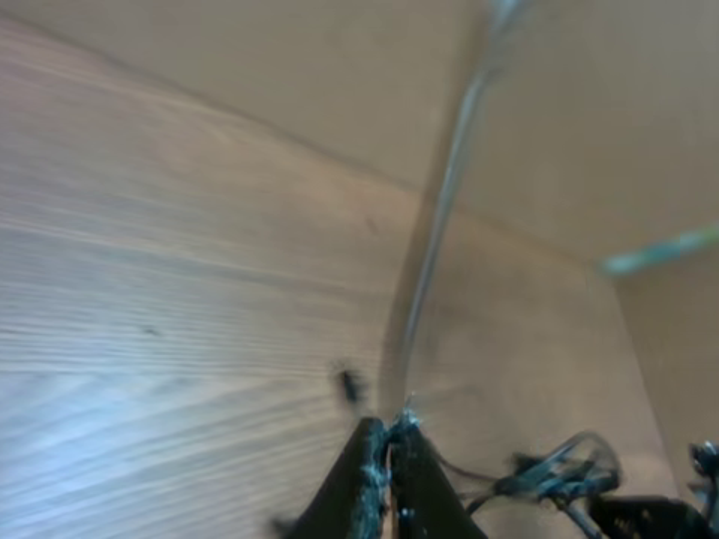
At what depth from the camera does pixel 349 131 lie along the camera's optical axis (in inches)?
20.58

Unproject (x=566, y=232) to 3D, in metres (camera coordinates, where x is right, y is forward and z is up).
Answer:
(0.362, 0.825, 0.064)

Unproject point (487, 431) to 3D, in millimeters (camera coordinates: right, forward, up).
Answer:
(149, 557, -189)

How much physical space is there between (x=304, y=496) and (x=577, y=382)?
0.540m

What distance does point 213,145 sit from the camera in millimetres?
443

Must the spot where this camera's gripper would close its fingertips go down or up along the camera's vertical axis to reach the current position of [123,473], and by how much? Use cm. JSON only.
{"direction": "down", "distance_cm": 9.2}

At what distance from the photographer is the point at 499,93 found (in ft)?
1.607

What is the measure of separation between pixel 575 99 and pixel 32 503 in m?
0.567

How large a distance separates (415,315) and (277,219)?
190mm

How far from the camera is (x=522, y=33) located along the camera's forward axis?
0.422 m

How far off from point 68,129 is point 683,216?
2.929 feet

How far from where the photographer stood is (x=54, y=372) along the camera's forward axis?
30.3 cm

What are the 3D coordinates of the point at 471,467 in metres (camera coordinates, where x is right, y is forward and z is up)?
(0.121, 0.518, -0.215)

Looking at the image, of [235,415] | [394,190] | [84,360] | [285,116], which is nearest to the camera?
[84,360]

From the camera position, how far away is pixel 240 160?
0.458m

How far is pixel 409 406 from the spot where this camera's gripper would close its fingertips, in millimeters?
412

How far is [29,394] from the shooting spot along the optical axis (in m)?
0.291

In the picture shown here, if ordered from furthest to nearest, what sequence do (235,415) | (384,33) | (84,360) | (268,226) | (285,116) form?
(285,116) → (268,226) → (384,33) → (235,415) → (84,360)

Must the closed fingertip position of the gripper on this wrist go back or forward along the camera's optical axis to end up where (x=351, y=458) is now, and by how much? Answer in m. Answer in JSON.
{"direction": "back", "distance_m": 0.020}

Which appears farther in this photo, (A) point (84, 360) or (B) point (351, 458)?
(A) point (84, 360)

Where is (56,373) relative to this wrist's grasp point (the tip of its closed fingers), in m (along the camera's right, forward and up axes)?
(-0.188, 0.209, -0.029)

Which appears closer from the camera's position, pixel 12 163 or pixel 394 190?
pixel 12 163

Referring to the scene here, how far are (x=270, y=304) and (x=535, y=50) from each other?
336 millimetres

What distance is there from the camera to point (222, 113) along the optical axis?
0.463 metres

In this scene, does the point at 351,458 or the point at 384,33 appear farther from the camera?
the point at 384,33

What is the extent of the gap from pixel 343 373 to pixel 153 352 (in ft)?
0.555

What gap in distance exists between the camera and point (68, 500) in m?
0.285
